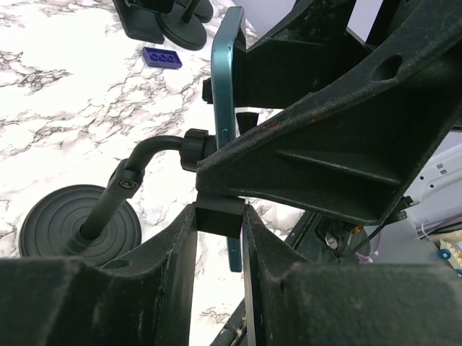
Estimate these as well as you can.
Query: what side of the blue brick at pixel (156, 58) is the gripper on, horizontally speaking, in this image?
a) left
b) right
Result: b
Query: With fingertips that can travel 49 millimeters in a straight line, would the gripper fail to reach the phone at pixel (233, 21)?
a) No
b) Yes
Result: b
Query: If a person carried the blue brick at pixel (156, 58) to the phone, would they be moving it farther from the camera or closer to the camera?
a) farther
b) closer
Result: b
